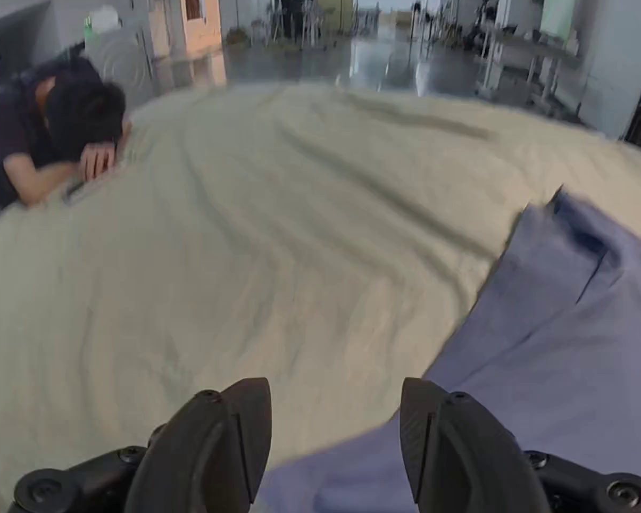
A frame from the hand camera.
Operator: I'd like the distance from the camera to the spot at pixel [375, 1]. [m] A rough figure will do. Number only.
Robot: 4.71
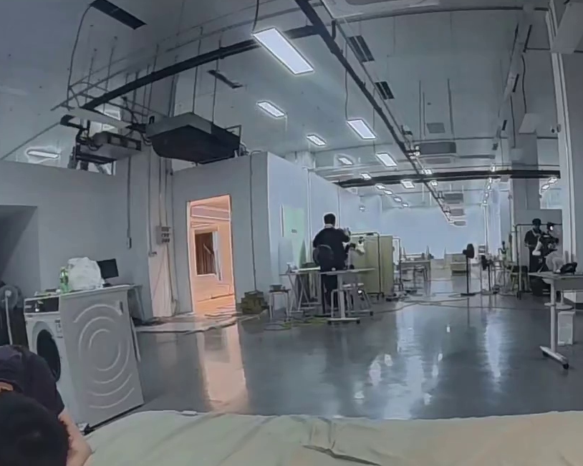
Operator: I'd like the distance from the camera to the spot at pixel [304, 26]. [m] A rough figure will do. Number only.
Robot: 4.82
